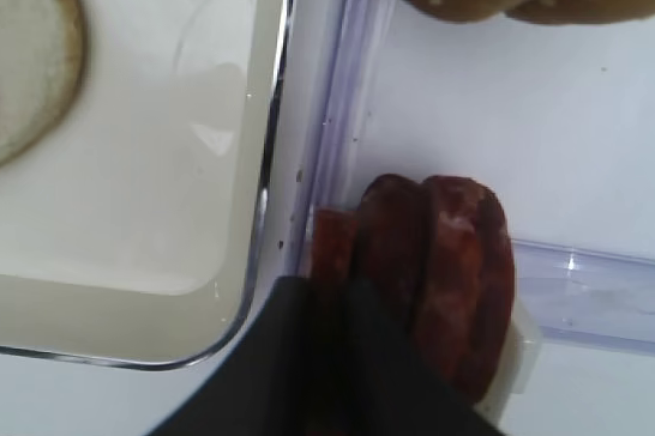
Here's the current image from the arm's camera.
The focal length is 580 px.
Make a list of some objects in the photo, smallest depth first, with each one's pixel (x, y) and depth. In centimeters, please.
1. brown sausage: [478, 368]; 12.5 cm
2. brown sausage: [391, 246]; 12.8 cm

